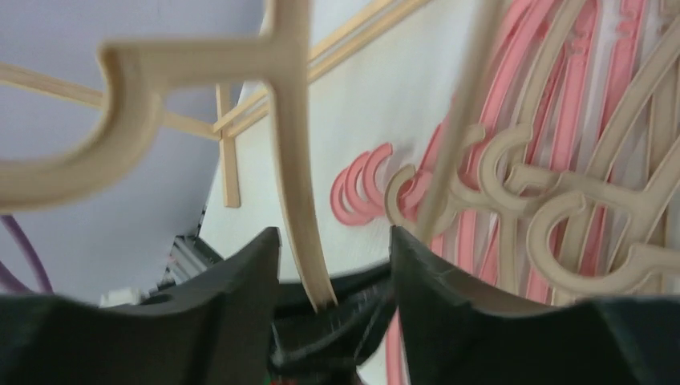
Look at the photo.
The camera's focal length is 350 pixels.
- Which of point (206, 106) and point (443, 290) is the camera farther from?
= point (206, 106)
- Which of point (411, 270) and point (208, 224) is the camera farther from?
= point (208, 224)
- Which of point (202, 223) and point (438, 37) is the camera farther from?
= point (202, 223)
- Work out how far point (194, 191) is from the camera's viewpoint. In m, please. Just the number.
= 0.726
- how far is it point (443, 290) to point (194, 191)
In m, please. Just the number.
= 0.725
